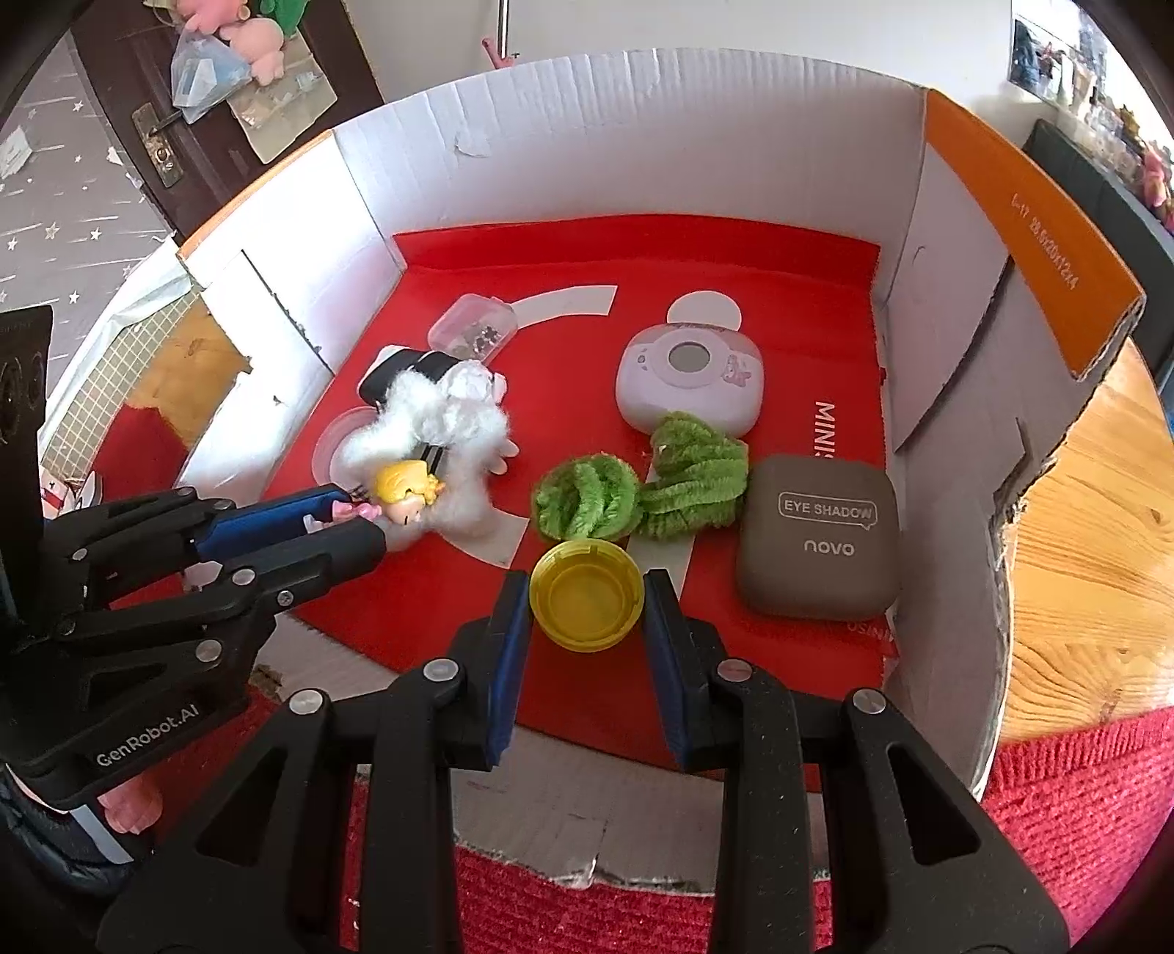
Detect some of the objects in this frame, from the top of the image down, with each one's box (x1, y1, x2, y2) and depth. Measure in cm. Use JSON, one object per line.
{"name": "small clear plastic box", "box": [427, 294, 517, 364], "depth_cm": 18.5}
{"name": "white toy camera", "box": [616, 305, 764, 437], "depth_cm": 13.9}
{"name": "white fluffy plush toy", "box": [332, 348, 518, 551], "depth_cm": 15.4}
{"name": "green fuzzy pipe cleaner", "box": [637, 412, 748, 539], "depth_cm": 11.9}
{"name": "green fuzzy pipe cleaner", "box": [532, 453, 643, 541], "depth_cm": 12.0}

